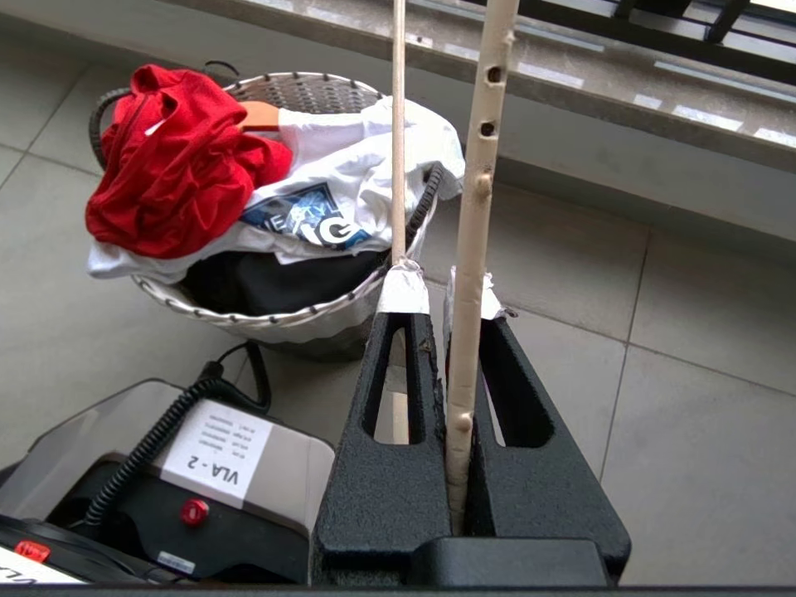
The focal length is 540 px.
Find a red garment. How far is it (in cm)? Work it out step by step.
Pixel: (186, 172)
Edge pixels: (102, 241), (233, 99)
Size in pixels = √((233 − 102)² + (241 − 99)²) = 193 px
Real size ≈ 21.1 cm
Depth = focal length × real size ÷ size in pixels = 540 × 21.1 ÷ 193 = 59.0 cm
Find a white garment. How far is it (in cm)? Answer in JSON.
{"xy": [315, 216], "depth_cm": 62.1}
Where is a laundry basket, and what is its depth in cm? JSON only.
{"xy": [315, 92], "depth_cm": 70.8}
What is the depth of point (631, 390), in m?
0.883
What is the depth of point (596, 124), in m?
0.809
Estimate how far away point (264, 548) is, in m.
0.578
